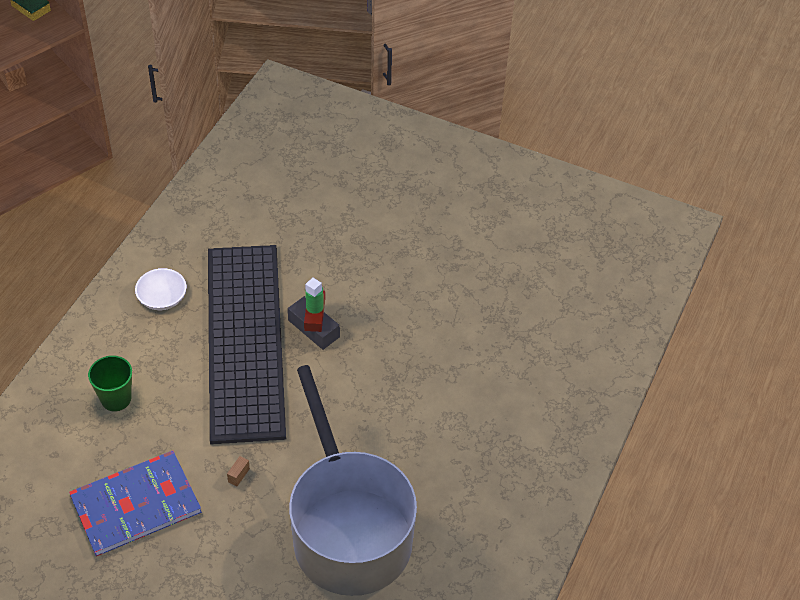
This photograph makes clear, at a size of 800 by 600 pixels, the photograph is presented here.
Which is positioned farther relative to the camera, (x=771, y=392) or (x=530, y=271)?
(x=771, y=392)

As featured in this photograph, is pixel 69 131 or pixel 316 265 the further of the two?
pixel 69 131

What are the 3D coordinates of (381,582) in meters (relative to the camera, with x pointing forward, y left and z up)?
(2.225, 0.029, -0.447)

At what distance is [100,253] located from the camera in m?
3.67

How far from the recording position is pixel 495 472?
2.39 m

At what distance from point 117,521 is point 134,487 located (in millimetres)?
67

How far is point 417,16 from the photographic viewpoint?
3436 mm

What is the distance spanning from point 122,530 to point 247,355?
397 mm

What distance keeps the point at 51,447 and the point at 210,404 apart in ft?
0.91

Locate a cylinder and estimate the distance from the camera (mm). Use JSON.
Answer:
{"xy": [314, 302], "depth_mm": 2485}

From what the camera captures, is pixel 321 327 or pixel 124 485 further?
pixel 321 327

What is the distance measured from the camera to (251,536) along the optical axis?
2.30 metres

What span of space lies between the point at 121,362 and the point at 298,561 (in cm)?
47.5

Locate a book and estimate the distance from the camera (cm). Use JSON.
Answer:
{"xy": [135, 502], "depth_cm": 231.5}

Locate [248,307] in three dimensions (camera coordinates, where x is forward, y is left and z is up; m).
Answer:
(2.573, 0.277, -0.014)

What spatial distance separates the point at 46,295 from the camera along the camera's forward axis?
3577mm

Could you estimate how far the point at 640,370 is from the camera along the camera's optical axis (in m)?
2.53

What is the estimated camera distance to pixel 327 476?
7.545 ft

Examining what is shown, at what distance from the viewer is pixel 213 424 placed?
2415 millimetres
